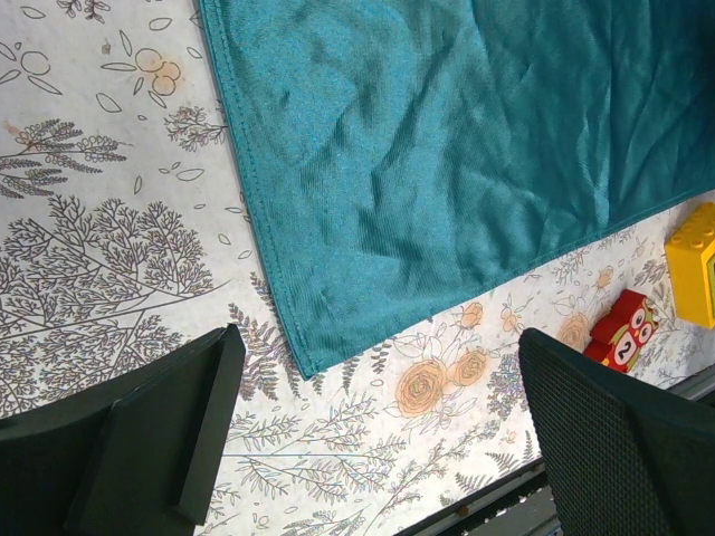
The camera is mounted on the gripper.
[INFO] farther object (point column 441, row 413 | point column 131, row 197): point column 441, row 413
[INFO] lens-to-point column 584, row 92 distance: 30.5 cm
[INFO] direct distance point column 584, row 92–point column 373, row 231: 17.6 cm
[INFO] depth order point column 123, row 206 vs point column 435, row 433 - farther: point column 435, row 433
[INFO] point column 373, row 231 depth: 25.6 cm
